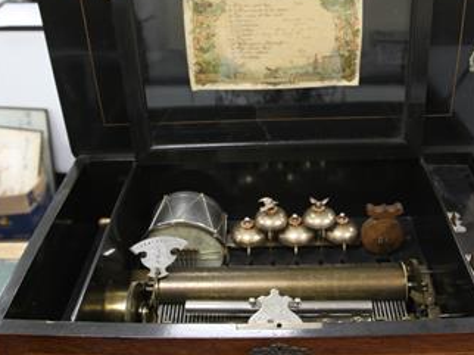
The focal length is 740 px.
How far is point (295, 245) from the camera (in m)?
0.861
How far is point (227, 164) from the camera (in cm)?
89.3
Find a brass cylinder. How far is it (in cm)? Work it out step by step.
Position in the image: (286, 283)
Endpoints: (156, 286), (407, 280)
Size in the image = √((407 - 156)² + (286 - 280)²) = 251 px
Real size ≈ 26.9 cm
Distance from the camera = focal length × real size / size in the image = 740 × 26.9 / 251 = 79.3 cm
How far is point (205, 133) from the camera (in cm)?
87.0
